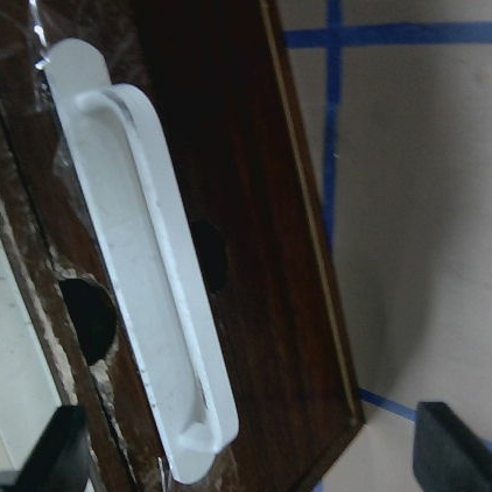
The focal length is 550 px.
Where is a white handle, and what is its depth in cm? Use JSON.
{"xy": [111, 125], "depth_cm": 22.2}
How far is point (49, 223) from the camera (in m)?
0.22
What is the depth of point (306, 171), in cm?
34.3
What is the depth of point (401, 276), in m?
0.34
